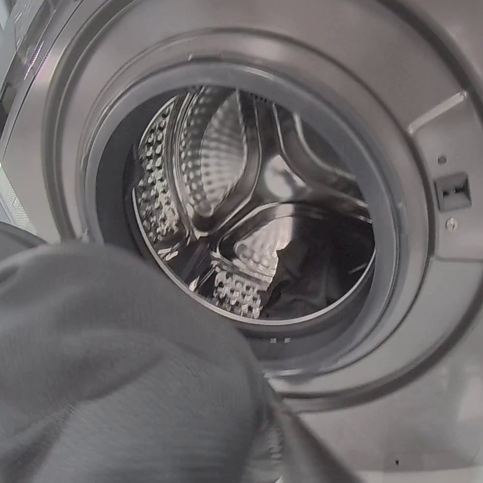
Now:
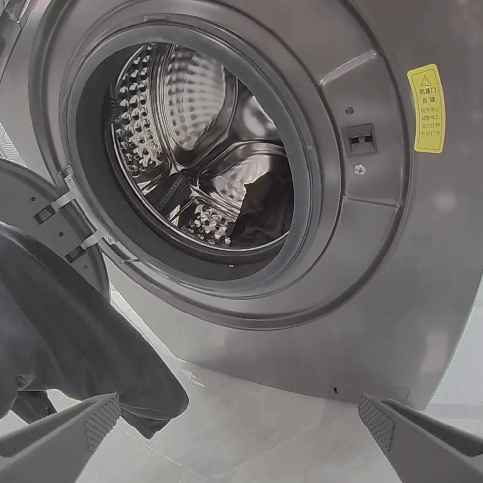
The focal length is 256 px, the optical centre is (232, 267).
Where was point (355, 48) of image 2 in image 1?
[444, 89]
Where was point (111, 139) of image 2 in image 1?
[132, 204]
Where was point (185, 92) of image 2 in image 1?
[200, 157]
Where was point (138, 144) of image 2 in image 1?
[156, 211]
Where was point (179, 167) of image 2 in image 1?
[198, 235]
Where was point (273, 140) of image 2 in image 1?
[300, 200]
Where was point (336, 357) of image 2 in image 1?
[404, 430]
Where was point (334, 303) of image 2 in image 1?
[410, 375]
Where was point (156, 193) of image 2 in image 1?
[176, 263]
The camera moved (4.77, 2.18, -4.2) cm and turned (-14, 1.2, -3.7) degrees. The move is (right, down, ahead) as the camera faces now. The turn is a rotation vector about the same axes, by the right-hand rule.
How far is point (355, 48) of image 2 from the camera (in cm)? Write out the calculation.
Same point in image 1: (444, 89)
Lens distortion: too large to triangulate
Depth by eye ≈ 11.4 cm
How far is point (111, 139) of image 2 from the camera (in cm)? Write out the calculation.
Same point in image 1: (132, 204)
Lens distortion: too large to triangulate
Depth by eye ≈ 33.7 cm
